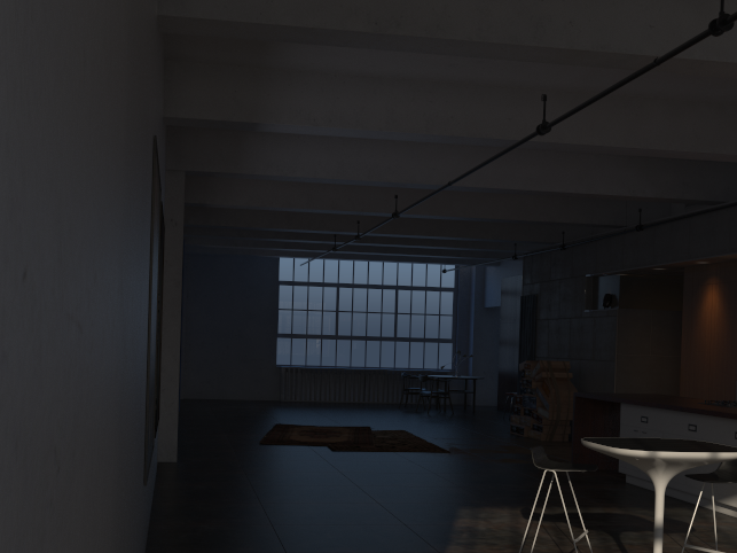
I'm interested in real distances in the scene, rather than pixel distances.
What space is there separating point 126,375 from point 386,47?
4029mm

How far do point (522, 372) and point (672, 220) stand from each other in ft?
15.5

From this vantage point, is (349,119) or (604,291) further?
(604,291)

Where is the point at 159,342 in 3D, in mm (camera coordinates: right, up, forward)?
(-2198, -695, 10628)

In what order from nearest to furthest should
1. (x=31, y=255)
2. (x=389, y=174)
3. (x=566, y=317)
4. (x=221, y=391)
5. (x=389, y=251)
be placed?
(x=31, y=255)
(x=389, y=174)
(x=566, y=317)
(x=389, y=251)
(x=221, y=391)

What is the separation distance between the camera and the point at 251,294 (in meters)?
25.2

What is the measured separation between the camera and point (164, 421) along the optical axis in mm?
11977

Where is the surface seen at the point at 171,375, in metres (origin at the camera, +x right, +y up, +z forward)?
(-2.36, -1.18, 12.03)

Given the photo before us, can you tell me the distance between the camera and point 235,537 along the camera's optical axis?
7.47m

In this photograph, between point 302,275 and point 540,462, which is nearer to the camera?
point 540,462

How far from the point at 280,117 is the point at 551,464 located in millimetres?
4285

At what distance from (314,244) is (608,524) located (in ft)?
46.2

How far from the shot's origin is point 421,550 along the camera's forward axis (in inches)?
285

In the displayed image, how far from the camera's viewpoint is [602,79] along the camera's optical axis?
954 cm

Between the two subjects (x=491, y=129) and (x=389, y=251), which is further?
(x=389, y=251)

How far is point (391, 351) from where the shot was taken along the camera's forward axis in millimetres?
25922

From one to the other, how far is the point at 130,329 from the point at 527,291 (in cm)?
1642

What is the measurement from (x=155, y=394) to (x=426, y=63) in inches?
147

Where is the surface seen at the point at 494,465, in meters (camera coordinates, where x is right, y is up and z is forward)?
(1.60, -2.38, 12.71)

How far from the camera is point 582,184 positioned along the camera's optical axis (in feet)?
42.8

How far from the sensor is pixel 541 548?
7424 millimetres

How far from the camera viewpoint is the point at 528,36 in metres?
6.83

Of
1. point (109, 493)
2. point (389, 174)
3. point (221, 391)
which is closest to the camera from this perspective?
point (109, 493)
